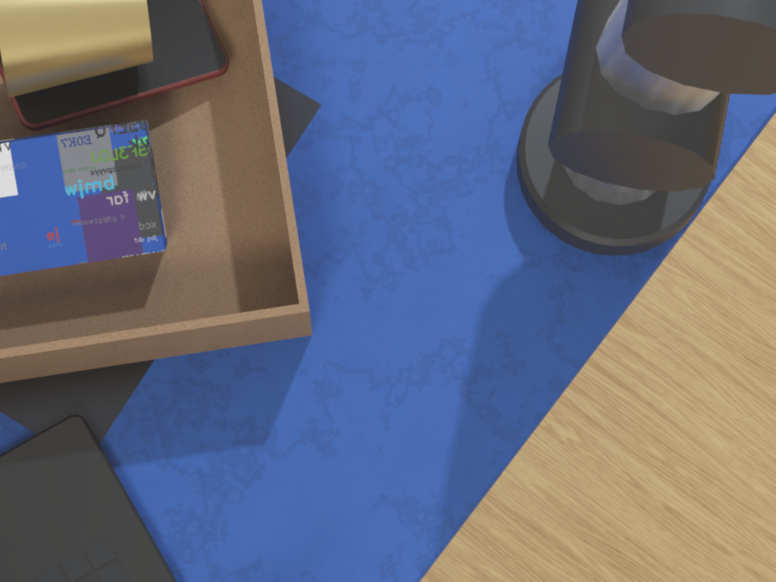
Compute the depth of the surface at [527, 133] in camera coordinates. [metres] No need to be exact. -> 1.4 meters
Can you estimate how far the surface at [527, 133] is from the surface at [277, 156]? [metres] No need to be exact. -> 0.2 meters
Which would the camera see as farther away: the surface at [774, 249] or the surface at [94, 560]? -> the surface at [774, 249]
